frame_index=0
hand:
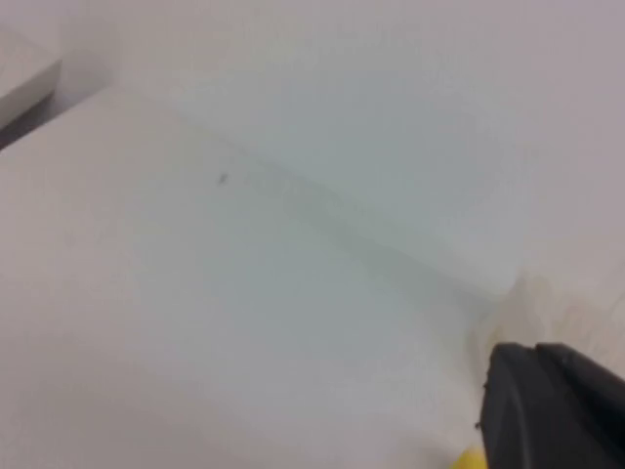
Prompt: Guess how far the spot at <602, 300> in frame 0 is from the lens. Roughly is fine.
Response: Approximately 526 millimetres.

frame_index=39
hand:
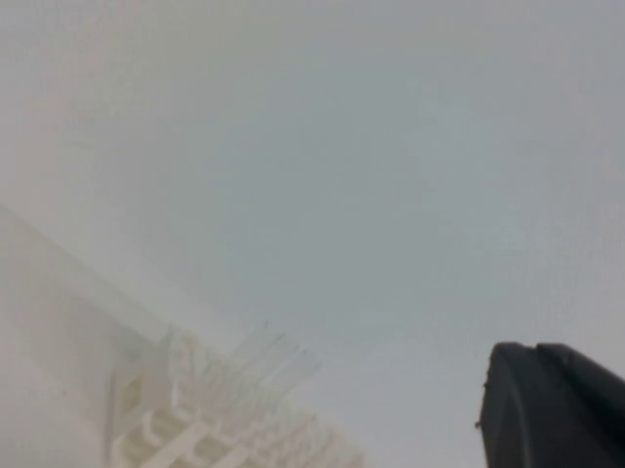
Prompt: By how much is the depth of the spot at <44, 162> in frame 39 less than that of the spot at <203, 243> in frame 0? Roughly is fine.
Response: 68 millimetres.

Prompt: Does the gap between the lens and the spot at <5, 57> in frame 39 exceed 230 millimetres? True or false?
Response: True.

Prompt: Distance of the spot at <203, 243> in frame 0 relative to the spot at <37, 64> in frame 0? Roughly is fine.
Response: Approximately 237 millimetres.

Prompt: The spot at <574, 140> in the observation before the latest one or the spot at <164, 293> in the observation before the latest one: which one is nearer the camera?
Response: The spot at <164, 293> in the observation before the latest one.

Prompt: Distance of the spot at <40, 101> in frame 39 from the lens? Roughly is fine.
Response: Approximately 354 millimetres.

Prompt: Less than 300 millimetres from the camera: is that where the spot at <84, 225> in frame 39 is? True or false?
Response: False.

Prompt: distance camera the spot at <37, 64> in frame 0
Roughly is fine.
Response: Approximately 518 millimetres.

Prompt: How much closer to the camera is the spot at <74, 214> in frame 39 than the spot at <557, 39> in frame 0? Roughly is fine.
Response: 67 millimetres.

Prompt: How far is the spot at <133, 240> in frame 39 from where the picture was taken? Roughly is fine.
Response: Approximately 388 millimetres.

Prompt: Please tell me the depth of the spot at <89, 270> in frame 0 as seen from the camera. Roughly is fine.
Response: Approximately 365 millimetres.

